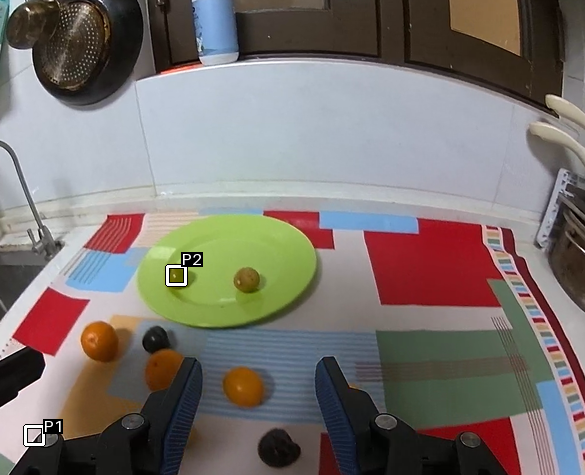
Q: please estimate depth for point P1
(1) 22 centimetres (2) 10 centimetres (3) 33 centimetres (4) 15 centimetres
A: 4
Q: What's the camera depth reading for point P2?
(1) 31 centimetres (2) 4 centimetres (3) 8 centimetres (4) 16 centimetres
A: 1
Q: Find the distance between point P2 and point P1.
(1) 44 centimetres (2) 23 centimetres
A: 2
